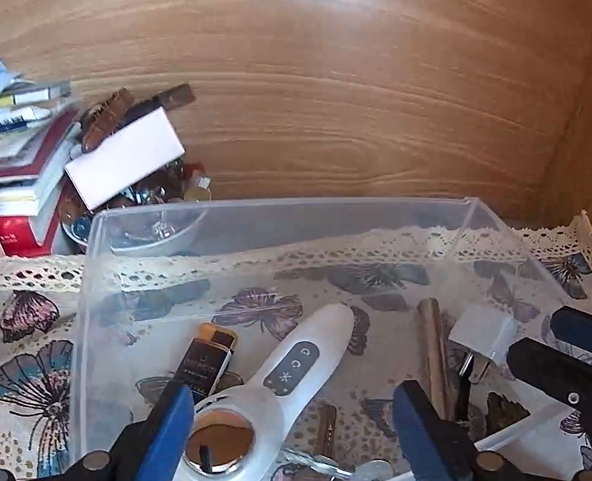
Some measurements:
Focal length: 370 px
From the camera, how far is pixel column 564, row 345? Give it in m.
0.171

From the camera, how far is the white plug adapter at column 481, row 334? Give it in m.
0.198

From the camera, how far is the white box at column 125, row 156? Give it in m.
0.204

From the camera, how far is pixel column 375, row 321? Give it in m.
0.241

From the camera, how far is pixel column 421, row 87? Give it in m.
0.304

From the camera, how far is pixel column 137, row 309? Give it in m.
0.215

